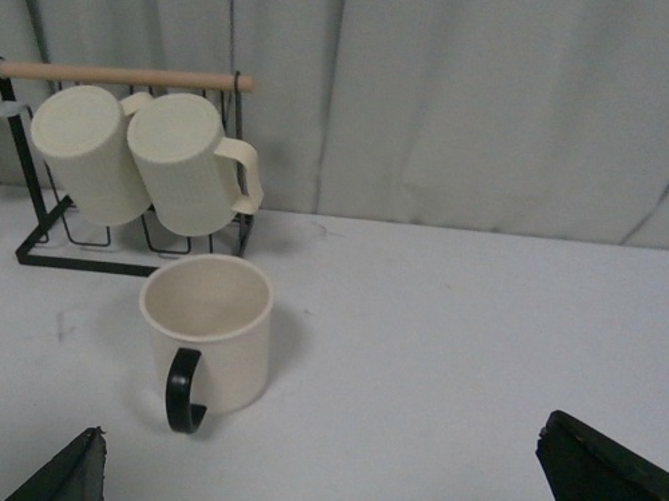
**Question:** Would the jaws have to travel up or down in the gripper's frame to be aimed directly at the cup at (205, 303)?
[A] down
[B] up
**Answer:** [A]

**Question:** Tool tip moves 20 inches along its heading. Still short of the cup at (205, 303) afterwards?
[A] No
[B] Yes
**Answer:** [A]

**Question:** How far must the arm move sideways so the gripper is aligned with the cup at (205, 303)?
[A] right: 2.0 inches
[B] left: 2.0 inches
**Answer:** [B]

